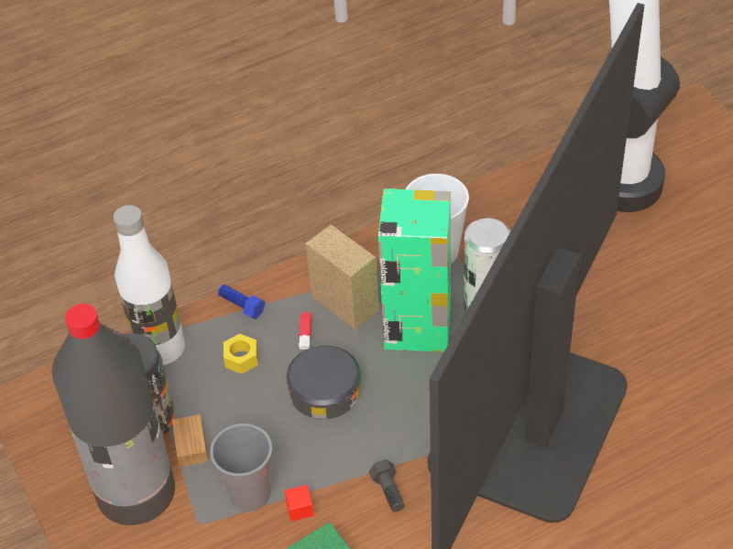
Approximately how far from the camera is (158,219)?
288.1 cm

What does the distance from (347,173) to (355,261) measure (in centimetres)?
130.5

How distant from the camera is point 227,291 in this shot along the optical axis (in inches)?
68.31

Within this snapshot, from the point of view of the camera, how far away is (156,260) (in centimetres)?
158.2

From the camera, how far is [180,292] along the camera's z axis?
275.4 centimetres

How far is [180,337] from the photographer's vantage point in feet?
5.53

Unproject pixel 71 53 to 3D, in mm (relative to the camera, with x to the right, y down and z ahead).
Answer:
(-666, -499, 3221)

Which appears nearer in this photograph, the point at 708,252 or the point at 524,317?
the point at 524,317

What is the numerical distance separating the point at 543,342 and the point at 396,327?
0.26m

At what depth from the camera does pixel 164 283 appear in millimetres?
1598

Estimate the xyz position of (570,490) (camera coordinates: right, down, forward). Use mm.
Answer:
(220, 234, 1545)

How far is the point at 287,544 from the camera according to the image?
152.9 cm

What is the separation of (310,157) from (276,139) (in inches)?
3.66

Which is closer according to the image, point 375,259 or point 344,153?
point 375,259

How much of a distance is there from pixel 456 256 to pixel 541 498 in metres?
0.36

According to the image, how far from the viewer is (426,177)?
173.6 centimetres

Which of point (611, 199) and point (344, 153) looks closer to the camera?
point (611, 199)
